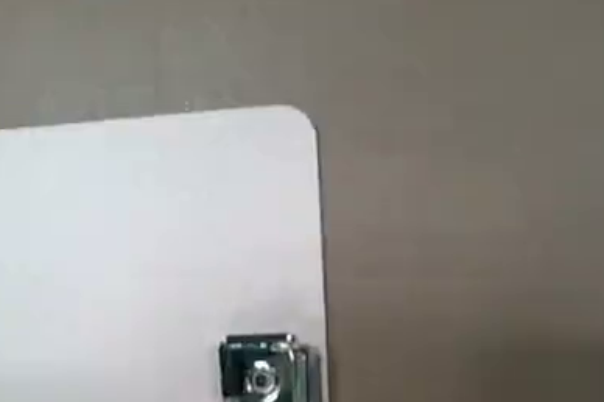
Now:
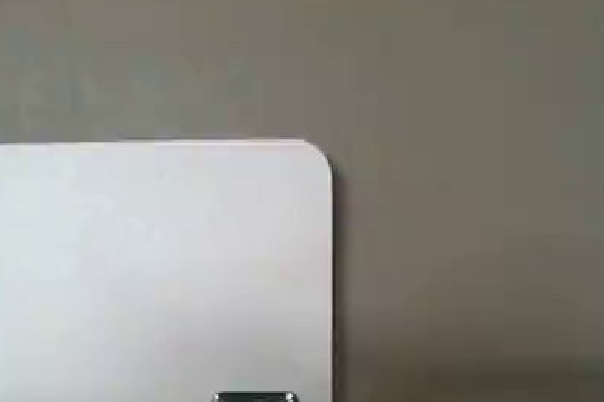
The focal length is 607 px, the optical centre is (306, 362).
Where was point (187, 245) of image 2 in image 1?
[253, 179]
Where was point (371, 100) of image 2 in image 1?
[433, 35]
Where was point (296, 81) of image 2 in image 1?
[360, 18]
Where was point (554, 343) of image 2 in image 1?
out of view
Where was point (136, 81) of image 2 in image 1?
[205, 20]
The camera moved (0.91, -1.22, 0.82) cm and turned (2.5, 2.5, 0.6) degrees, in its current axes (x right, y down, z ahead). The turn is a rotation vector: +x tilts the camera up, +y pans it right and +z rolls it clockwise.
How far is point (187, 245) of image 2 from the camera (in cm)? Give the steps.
Match in image 1: (253, 179)
Lens distortion: small
Without the rotation = (253, 179) rotated by (-2.5, -2.5, -0.6) degrees = (225, 207)
Disparity in x = 225 − 187 = 38 px
Pixels from centre = 225 − 306 = -81 px
Depth = (focal length × move right − pixels from centre × move ahead) / disparity = (607 × 0.91 − (-81) × 0.82) / 38 = (552.37 − (-66.42)) / 38 = 618.79 / 38 = 16.3 cm
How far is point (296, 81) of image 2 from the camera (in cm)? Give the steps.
Match in image 1: (360, 18)
Lens distortion: small
Without the rotation = (360, 18) rotated by (-2.5, -2.5, -0.6) degrees = (329, 53)
Disparity in x = 329 − 296 = 33 px
Pixels from centre = 329 − 306 = 23 px
Depth = (focal length × move right − pixels from centre × move ahead) / disparity = (607 × 0.91 − 23 × 0.82) / 33 = (552.37 − 18.86) / 33 = 533.51 / 33 = 16.2 cm
